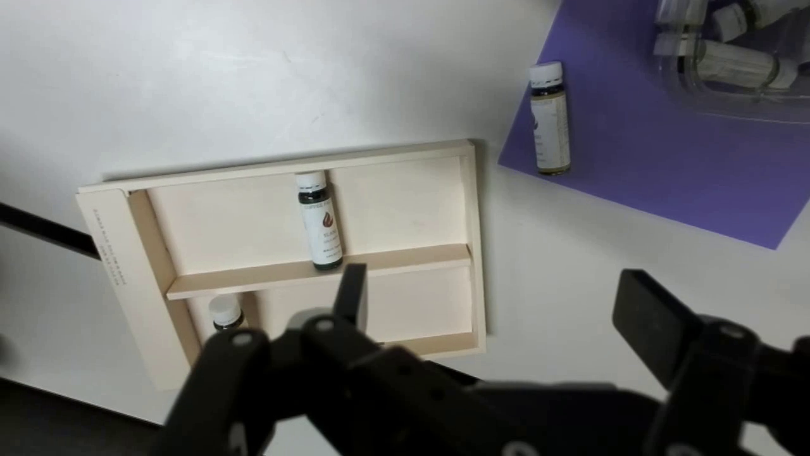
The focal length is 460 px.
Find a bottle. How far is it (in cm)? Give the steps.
Location: (313, 190)
Edge pixels: (309, 172), (331, 268)
Size in the image = sqrt((331 - 309)**2 + (268 - 172)**2) = 98 px
Real size ~ 7.7 cm
Distance from the camera = focal length * real size / size in the image = 460 * 7.7 / 98 = 36.1 cm
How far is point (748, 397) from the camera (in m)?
0.087
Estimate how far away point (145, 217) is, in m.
0.350
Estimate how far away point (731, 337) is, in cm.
11.3
